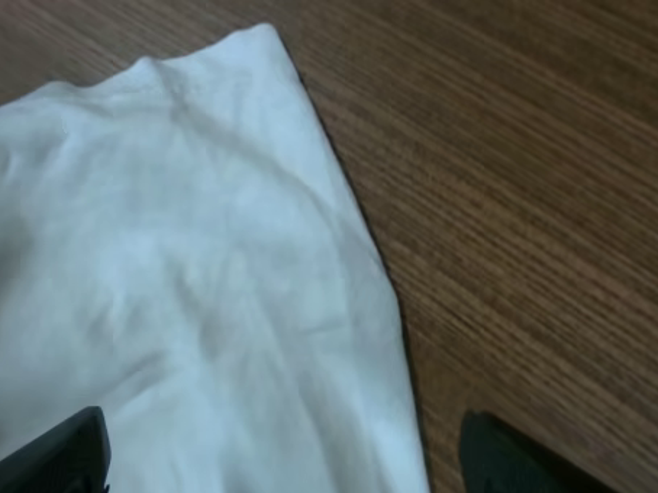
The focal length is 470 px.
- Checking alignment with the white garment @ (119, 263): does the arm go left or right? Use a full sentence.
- To line up with the white garment @ (119, 263), the gripper must shift left.
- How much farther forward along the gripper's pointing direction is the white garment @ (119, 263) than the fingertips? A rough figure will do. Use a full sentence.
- Projected onto the approach axis, the distance from the fingertips to the white garment @ (119, 263) comes to 7cm.
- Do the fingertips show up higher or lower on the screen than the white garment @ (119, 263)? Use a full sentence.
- In the picture, the fingertips appear lower than the white garment @ (119, 263).
